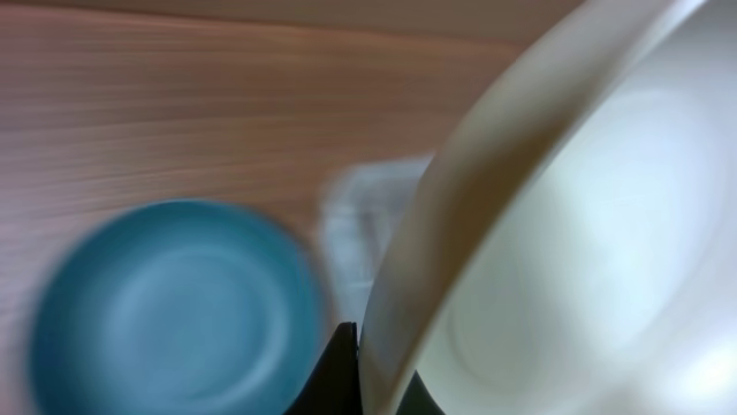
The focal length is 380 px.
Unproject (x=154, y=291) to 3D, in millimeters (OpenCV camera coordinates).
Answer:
(-181, 69, 312)

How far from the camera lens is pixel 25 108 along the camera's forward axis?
0.995ft

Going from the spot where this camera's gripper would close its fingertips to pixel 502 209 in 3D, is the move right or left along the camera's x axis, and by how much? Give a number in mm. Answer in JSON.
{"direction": "right", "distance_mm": 23}

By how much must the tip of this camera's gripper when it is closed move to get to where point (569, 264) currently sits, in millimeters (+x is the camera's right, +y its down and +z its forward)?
(74, -13, 42)

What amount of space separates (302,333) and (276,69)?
0.854ft

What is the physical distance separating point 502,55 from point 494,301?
17.00 inches

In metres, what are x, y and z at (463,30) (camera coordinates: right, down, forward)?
(0.113, -0.217, 0.455)

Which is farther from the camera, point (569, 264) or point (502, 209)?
point (569, 264)

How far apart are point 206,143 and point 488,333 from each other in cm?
30.5

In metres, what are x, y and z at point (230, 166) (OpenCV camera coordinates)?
(-0.131, -0.039, 0.349)

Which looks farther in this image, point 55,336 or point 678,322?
point 55,336

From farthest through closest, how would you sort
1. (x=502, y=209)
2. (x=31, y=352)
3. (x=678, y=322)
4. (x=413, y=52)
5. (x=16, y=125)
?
(x=413, y=52) > (x=16, y=125) > (x=31, y=352) > (x=678, y=322) > (x=502, y=209)

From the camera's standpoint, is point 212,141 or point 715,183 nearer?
point 715,183

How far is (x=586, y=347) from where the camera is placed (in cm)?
15.7

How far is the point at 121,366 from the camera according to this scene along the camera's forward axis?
0.972 feet

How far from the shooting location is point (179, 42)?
0.351 meters

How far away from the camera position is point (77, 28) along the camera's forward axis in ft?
1.066

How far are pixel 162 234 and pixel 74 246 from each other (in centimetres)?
6.5

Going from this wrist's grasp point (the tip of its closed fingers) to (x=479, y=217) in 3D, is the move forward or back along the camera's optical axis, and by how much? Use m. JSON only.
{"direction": "back", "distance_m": 0.029}

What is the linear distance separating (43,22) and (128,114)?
101 millimetres

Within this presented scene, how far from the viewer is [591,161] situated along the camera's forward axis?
0.119m

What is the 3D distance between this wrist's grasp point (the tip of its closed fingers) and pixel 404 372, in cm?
3.1

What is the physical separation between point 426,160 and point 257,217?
191 millimetres

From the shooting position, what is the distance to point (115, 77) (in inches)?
12.93

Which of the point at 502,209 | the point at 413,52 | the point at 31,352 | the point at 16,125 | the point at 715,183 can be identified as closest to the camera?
the point at 502,209

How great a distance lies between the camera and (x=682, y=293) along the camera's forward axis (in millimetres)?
158

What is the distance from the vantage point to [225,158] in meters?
0.348
